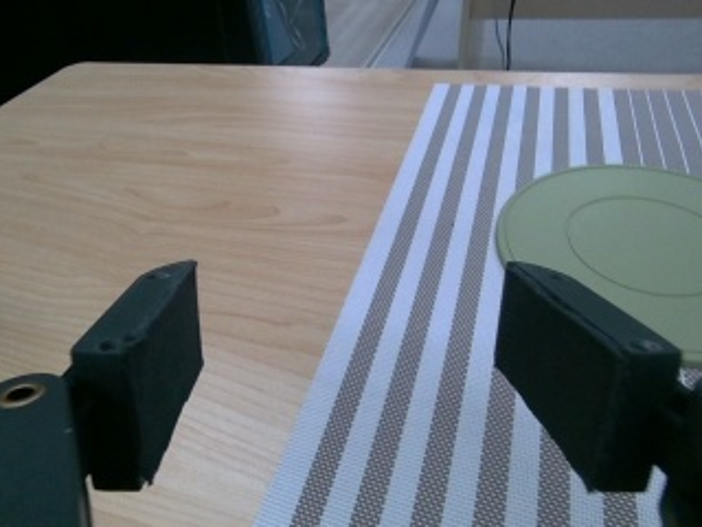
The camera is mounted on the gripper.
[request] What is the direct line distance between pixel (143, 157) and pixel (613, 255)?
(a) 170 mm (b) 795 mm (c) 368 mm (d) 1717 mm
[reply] c
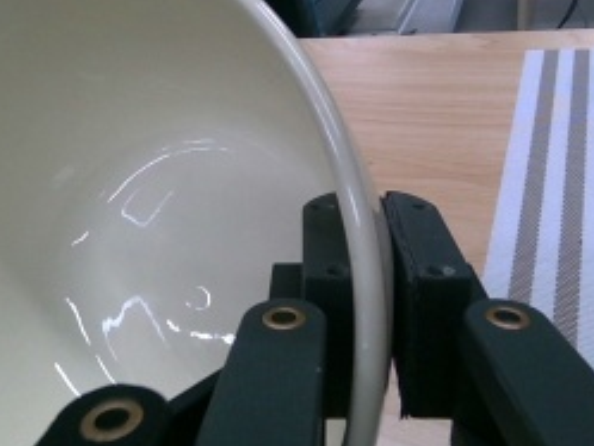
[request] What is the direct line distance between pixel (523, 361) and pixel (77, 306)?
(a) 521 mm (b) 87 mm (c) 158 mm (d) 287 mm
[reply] c
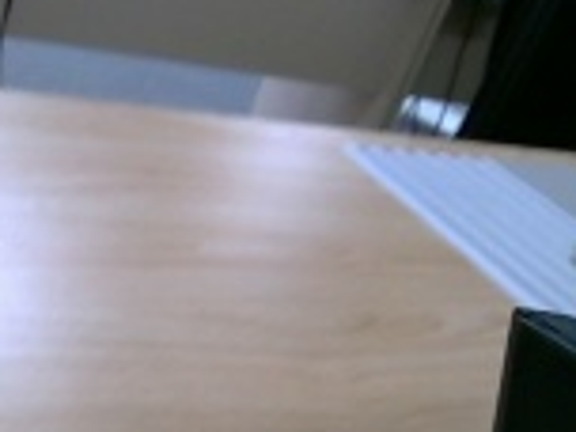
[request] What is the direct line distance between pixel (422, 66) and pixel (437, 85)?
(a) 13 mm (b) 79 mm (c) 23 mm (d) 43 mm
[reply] b
